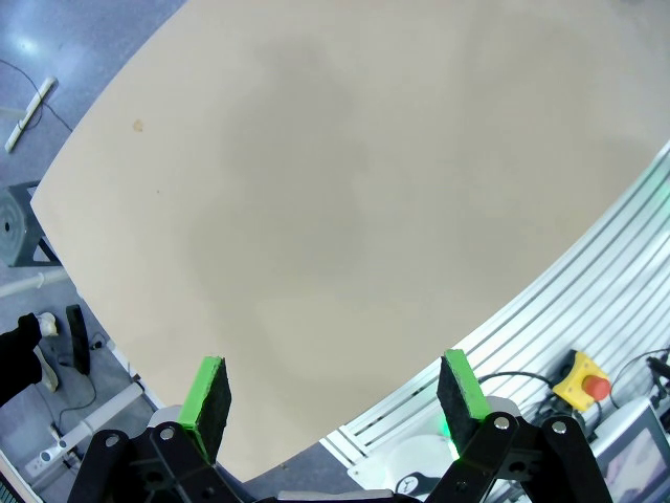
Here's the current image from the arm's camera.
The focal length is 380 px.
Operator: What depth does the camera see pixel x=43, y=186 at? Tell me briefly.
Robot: The z-distance from the camera to pixel x=43, y=186 is 500 millimetres.
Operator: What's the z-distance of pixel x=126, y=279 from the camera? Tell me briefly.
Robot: Pixel x=126, y=279 appears at a camera distance of 496 millimetres.
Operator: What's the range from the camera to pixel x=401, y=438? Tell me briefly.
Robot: The depth of pixel x=401, y=438 is 619 millimetres.
